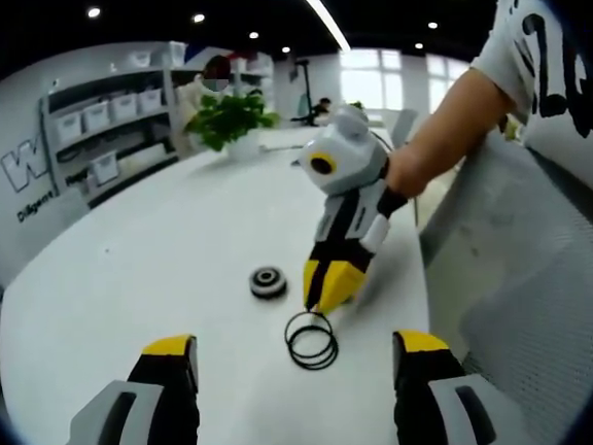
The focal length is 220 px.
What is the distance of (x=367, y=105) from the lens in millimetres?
4452

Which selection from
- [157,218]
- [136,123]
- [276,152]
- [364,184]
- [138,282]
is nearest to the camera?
[364,184]

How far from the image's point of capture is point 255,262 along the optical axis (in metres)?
0.296

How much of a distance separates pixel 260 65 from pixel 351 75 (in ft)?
6.983

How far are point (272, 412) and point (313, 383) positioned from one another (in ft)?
0.141

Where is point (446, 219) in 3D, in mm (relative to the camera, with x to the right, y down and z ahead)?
(224, -7, 273)

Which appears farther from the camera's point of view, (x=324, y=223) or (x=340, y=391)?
(x=324, y=223)

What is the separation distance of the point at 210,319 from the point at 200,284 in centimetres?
6.6

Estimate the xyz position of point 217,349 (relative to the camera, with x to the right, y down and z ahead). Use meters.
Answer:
(-0.077, 0.123, 0.178)

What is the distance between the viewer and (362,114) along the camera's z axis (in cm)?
19.3

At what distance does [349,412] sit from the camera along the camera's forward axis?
11.8 centimetres

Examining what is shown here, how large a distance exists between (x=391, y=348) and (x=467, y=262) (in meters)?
0.160

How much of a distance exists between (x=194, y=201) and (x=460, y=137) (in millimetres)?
586

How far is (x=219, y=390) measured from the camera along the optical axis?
13.9 cm

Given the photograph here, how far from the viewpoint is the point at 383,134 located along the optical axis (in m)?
1.276

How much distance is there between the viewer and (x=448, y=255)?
10.32 inches

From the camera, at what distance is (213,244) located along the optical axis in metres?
0.345

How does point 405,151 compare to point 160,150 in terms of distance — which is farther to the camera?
point 160,150

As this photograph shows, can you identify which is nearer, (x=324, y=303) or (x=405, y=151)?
(x=324, y=303)

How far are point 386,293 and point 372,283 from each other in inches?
0.87

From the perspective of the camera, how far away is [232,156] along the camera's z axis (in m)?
0.862

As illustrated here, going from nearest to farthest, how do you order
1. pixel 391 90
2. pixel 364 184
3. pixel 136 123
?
1. pixel 364 184
2. pixel 136 123
3. pixel 391 90

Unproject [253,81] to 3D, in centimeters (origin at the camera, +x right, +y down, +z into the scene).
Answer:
(-83.8, -285.1, 370.9)
